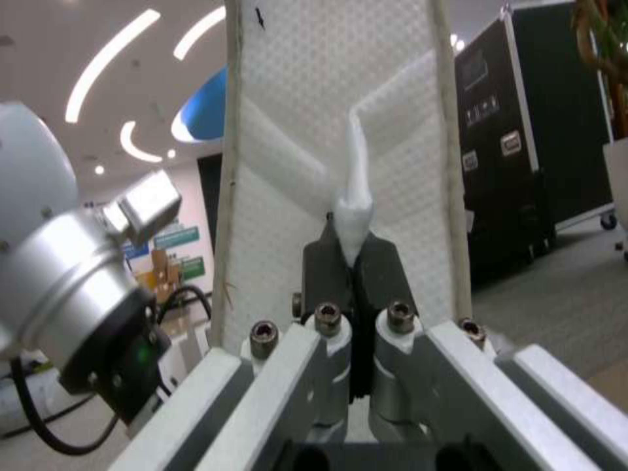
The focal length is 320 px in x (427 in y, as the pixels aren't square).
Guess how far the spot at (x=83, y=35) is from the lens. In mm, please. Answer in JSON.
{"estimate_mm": 3640}
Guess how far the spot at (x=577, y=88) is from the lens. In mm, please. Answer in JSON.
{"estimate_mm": 2208}
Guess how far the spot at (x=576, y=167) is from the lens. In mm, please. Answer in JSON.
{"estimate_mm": 2165}
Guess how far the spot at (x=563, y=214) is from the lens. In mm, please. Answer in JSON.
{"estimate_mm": 2113}
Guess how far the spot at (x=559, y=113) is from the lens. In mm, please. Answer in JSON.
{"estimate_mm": 2156}
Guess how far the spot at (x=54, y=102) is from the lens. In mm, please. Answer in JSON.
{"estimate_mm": 4298}
